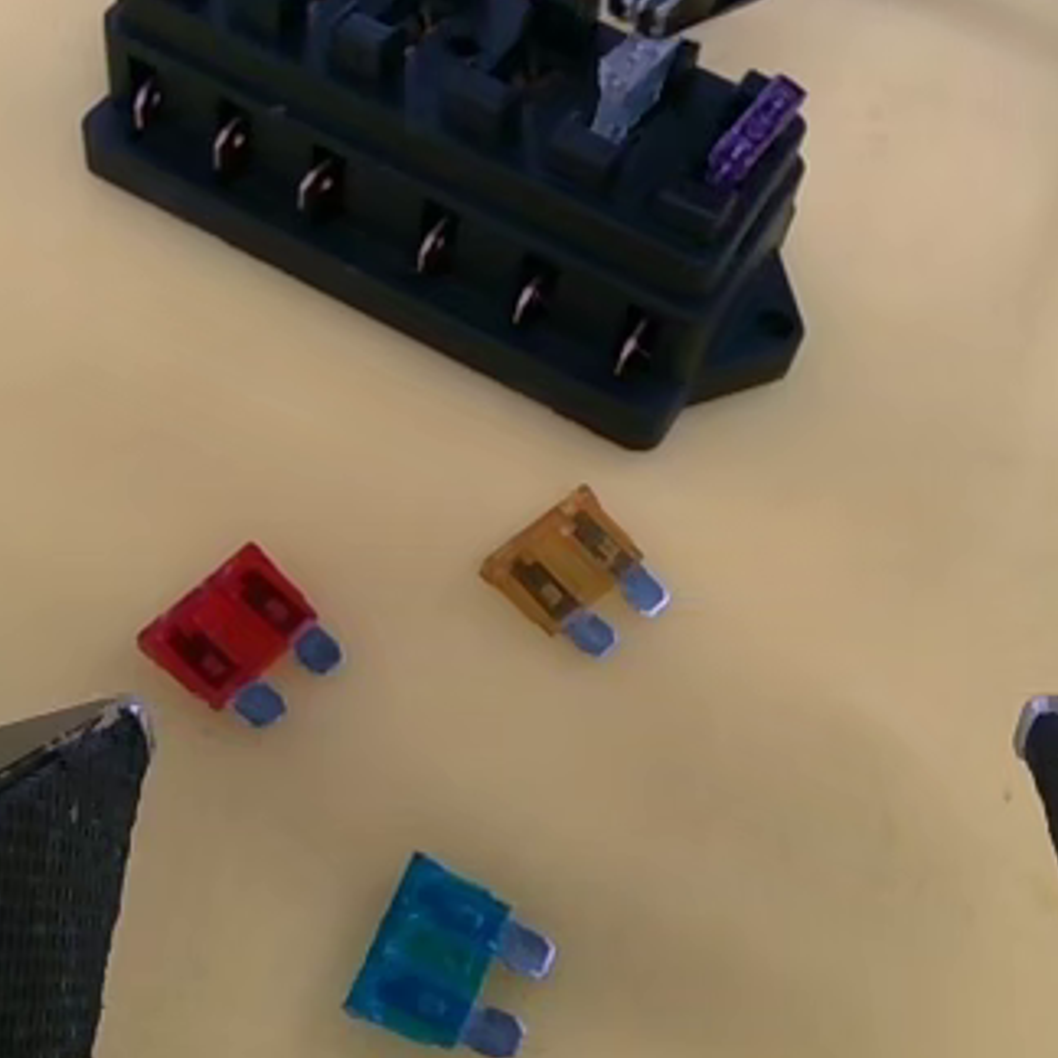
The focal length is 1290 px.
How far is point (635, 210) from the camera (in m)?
0.160
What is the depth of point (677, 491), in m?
0.177
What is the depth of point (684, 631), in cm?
16.6
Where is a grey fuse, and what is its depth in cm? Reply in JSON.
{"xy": [631, 89], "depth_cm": 16.2}
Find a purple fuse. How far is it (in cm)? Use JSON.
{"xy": [749, 128], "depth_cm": 15.9}
